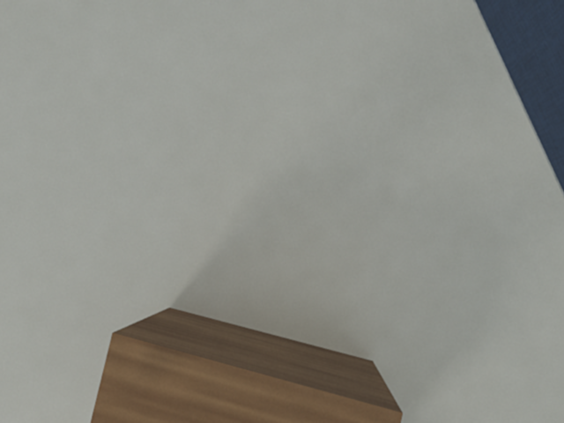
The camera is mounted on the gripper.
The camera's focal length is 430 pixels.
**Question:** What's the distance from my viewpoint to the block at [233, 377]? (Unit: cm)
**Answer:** 15.4 cm

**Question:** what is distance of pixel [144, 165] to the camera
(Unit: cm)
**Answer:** 23.3 cm

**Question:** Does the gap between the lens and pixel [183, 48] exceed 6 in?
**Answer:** yes

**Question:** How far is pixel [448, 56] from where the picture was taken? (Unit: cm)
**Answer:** 22.9 cm

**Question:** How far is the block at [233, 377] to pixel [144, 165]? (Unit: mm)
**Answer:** 130 mm

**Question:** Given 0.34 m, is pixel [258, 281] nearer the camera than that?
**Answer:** yes

